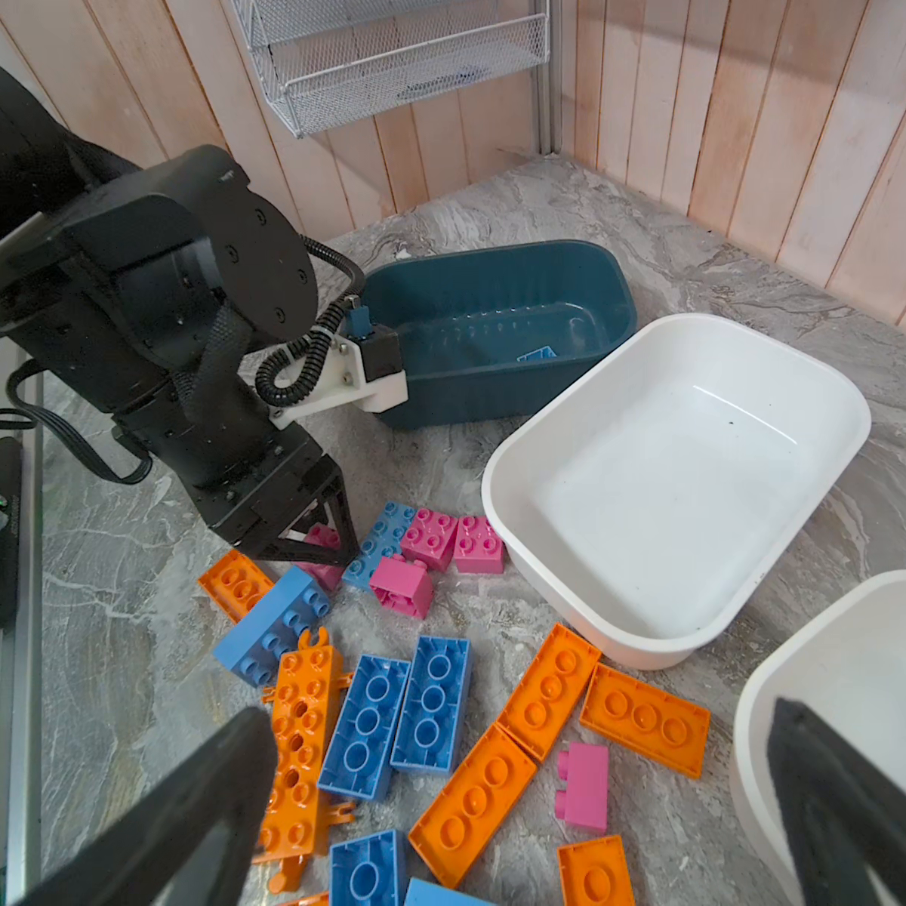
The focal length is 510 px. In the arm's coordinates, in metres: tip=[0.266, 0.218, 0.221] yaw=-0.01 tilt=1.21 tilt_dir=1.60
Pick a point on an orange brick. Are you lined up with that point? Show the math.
Orange brick: pixel (644, 719)
Spot straight below the gripper: (545, 856)
Gap right in the image ≈ 0.055 m
Gap up in the image ≈ 0.055 m
Image right, in the arm's axes = (cos(yaw), sin(yaw)) = (cos(-0.01), sin(-0.01)) = (1.000, -0.010)
Image up, in the arm's axes = (-sin(yaw), cos(yaw)) = (0.010, 1.000)
Move = gap right · image right + gap up · image up = 0.055 · (1.000, -0.010) + 0.055 · (0.010, 1.000) = (0.056, 0.054) m
New position = tip + move = (0.266, 0.218) + (0.056, 0.054) = (0.322, 0.272) m
Distance to move = √(0.056² + 0.054²) = 0.078 m
Lined up (within 0.02 m)? 0.078 ≥ 0.02, so no
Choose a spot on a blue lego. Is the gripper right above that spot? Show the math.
Blue lego: pixel (427, 734)
Spot straight below the gripper: (545, 856)
Gap right in the image ≈ -0.062 m
Gap up in the image ≈ 0.049 m
Image right, in the arm's axes = (cos(yaw), sin(yaw)) = (cos(-0.01), sin(-0.01)) = (1.000, -0.010)
Image up, in the arm's axes = (-sin(yaw), cos(yaw)) = (0.010, 1.000)
Move = gap right · image right + gap up · image up = -0.062 · (1.000, -0.010) + 0.049 · (0.010, 1.000) = (-0.062, 0.050) m
New position = tip + move = (0.266, 0.218) + (-0.062, 0.050) = (0.204, 0.268) m
Distance to move = √((-0.062)² + 0.050²) = 0.080 m
Lined up (within 0.02 m)? 0.080 ≥ 0.02, so no
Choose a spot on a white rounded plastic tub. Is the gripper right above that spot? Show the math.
White rounded plastic tub: pixel (659, 482)
Spot straight below the gripper: (545, 856)
Gap right in the image ≈ 0.093 m
Gap up in the image ≈ 0.207 m
Image right, in the arm's axes = (cos(yaw), sin(yaw)) = (cos(-0.01), sin(-0.01)) = (1.000, -0.010)
Image up, in the arm's axes = (-sin(yaw), cos(yaw)) = (0.010, 1.000)
Move = gap right · image right + gap up · image up = 0.093 · (1.000, -0.010) + 0.207 · (0.010, 1.000) = (0.095, 0.206) m
New position = tip + move = (0.266, 0.218) + (0.095, 0.206) = (0.361, 0.424) m
Distance to move = √(0.095² + 0.206²) = 0.227 m
Lined up (within 0.02 m)? 0.227 ≥ 0.02, so no
